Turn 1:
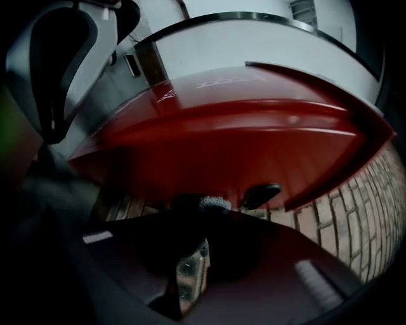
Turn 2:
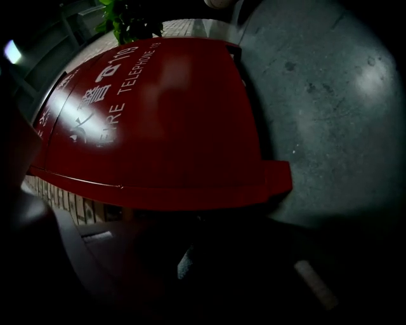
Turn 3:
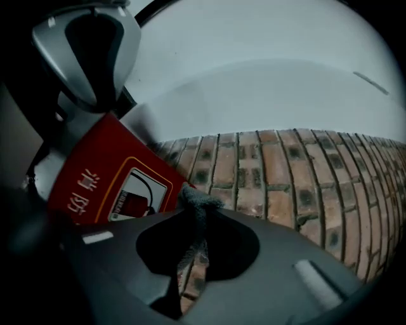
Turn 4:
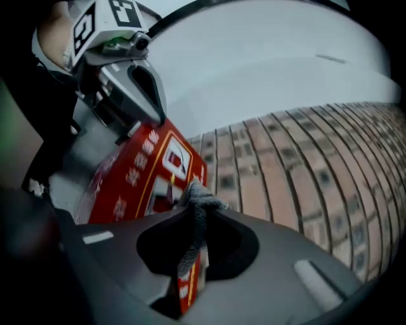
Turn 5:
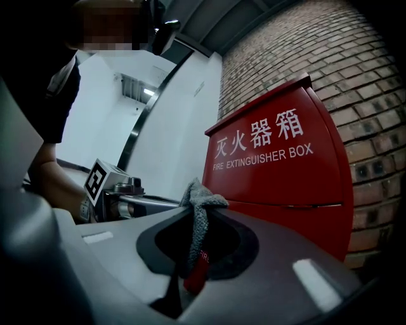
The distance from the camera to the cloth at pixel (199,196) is 107 millimetres.
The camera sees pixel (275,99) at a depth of 168 millimetres.
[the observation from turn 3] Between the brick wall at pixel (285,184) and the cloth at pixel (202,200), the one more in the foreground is the cloth.
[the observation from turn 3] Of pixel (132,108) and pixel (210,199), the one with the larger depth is pixel (132,108).
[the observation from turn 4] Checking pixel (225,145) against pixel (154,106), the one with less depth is pixel (154,106).
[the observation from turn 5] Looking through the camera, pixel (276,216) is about 117 millimetres away.
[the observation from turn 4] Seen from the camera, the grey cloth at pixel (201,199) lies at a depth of 102 millimetres.
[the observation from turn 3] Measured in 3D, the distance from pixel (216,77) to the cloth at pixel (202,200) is 256 millimetres.
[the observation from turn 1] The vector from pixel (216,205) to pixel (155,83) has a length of 806 millimetres.
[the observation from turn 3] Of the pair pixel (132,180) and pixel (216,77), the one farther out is pixel (216,77).
